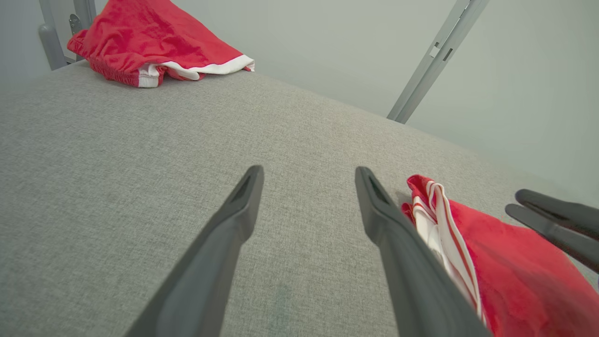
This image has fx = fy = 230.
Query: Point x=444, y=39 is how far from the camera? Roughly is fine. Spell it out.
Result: sixty-one centimetres
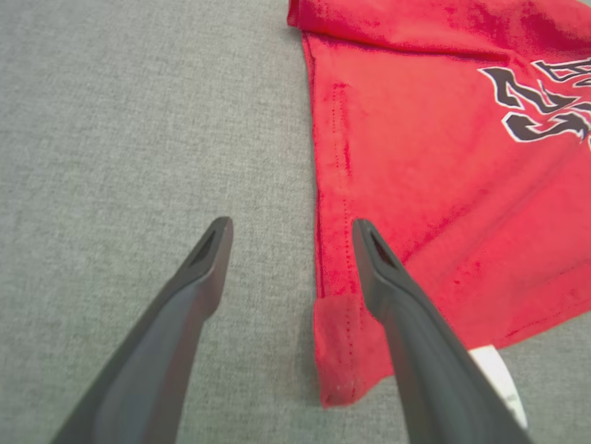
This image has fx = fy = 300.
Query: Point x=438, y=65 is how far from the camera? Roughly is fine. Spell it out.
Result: twenty-two centimetres
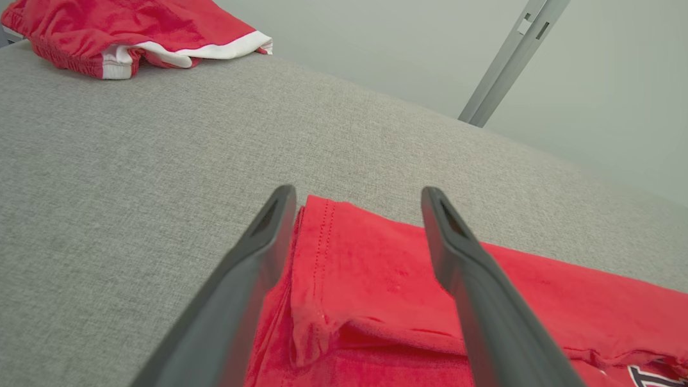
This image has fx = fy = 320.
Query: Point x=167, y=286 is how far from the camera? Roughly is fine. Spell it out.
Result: sixteen centimetres
